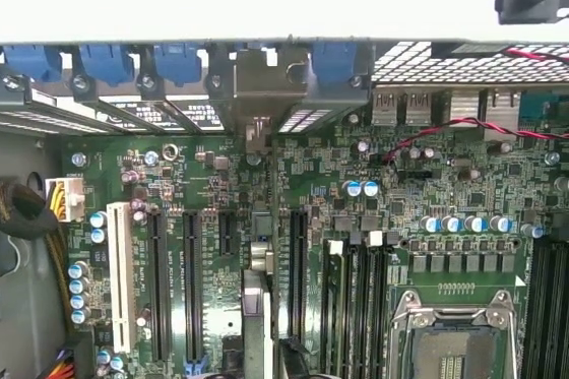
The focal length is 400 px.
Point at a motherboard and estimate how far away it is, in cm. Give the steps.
Pixel: (389, 266)
Endpoints: (73, 305), (529, 277)
Size in the image = sqrt((529 - 73)^2 + (305 - 277)^2) = 457 px
True size: about 27.1 cm
Depth = focal length * true size / size in the image = 400 * 27.1 / 457 = 23.7 cm
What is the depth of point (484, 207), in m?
0.231
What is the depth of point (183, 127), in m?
0.201
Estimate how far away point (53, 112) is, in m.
0.143
